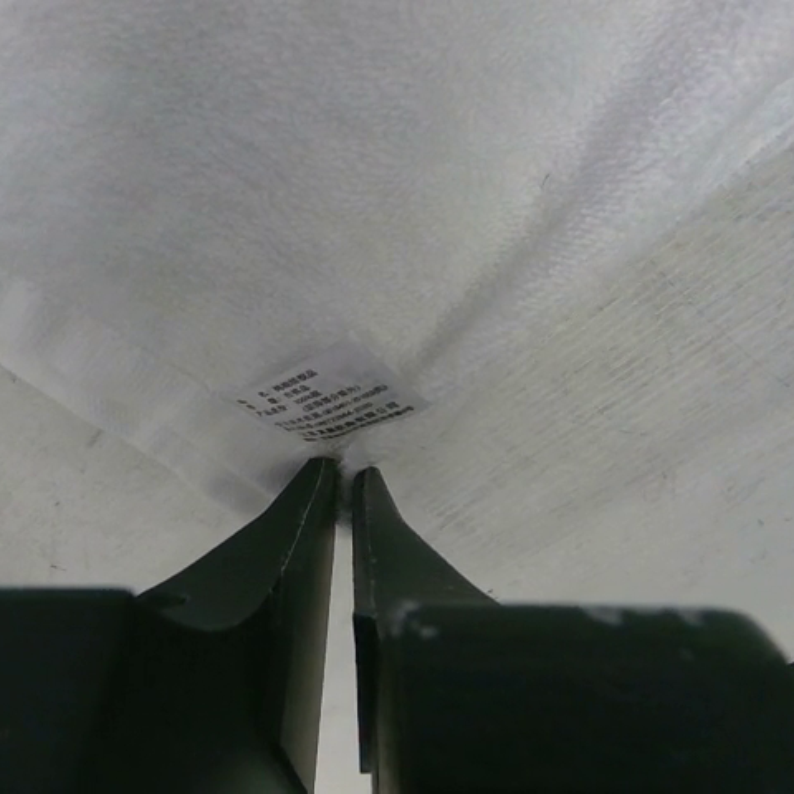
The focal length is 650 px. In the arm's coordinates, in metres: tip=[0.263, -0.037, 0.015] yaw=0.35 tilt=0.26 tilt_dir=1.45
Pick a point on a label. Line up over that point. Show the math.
Label: at (330, 402)
Where the gripper would land: (340, 465)
Gap right in the picture ~ -0.002 m
Gap up in the picture ~ 0.019 m
Picture right, in the arm's axes = (cos(yaw), sin(yaw)) = (cos(0.35), sin(0.35)) = (0.939, 0.343)
Picture up, in the arm's axes = (-sin(yaw), cos(yaw)) = (-0.343, 0.939)
Move = gap right * picture right + gap up * picture up = -0.002 * (0.939, 0.343) + 0.019 * (-0.343, 0.939) = (-0.008, 0.017) m
Goal = tip + move = (0.263, -0.037) + (-0.008, 0.017) = (0.255, -0.020) m
Distance to move = sqrt((-0.008)**2 + 0.017**2) = 0.019 m
Lined up before moving (within 0.02 m)? 0.019 < 0.02, so yes
